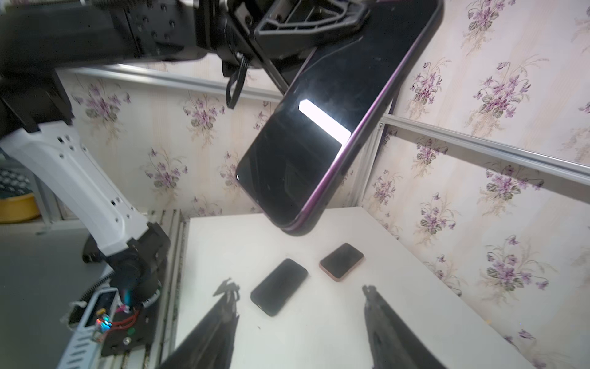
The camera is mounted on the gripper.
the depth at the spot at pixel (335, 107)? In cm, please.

Approximately 12.0 cm.

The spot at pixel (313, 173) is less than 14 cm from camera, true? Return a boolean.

True

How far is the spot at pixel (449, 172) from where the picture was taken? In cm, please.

Approximately 66.5 cm.

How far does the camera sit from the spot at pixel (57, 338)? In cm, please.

Approximately 34.3 cm.

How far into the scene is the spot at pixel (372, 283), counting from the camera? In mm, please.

Approximately 566 mm.

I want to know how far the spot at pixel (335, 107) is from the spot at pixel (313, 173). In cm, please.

Approximately 4.0 cm.

